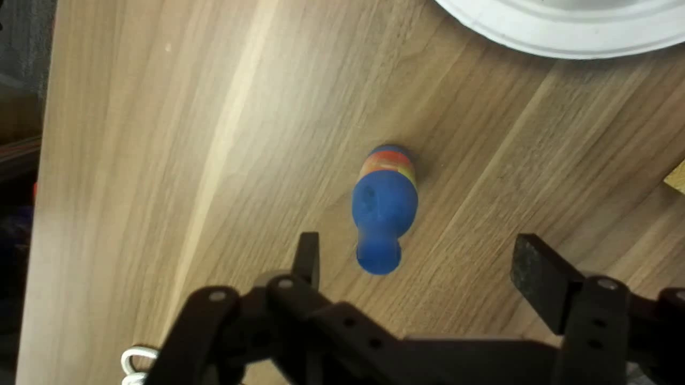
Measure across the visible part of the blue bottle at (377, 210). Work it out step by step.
Physical span ≈ 3.1 cm
Endpoints: (351, 210), (417, 210)
Span in pixels = 417 - 351 = 66 px
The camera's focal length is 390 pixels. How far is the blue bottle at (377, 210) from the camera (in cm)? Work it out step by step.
Distance = focal length * physical span / span in pixels = 390 * 3.1 / 66 = 18.3 cm
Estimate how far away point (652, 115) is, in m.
0.216
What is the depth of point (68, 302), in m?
0.342
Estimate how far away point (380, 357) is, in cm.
8.1
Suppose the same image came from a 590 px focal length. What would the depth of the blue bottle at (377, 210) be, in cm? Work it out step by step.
Distance = focal length * physical span / span in pixels = 590 * 3.1 / 66 = 27.7 cm
